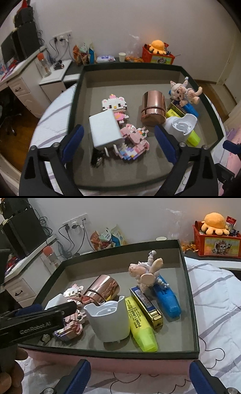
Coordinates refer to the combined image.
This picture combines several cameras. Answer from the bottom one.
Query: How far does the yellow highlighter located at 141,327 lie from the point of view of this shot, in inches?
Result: approximately 7.3 inches
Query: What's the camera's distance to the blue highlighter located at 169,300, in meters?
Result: approximately 0.204 meters
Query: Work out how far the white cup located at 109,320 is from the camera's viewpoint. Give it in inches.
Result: approximately 6.9 inches
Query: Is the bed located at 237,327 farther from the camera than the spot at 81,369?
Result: yes
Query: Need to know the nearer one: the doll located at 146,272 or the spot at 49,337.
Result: the doll located at 146,272
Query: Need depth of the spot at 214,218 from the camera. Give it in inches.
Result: approximately 27.1 inches
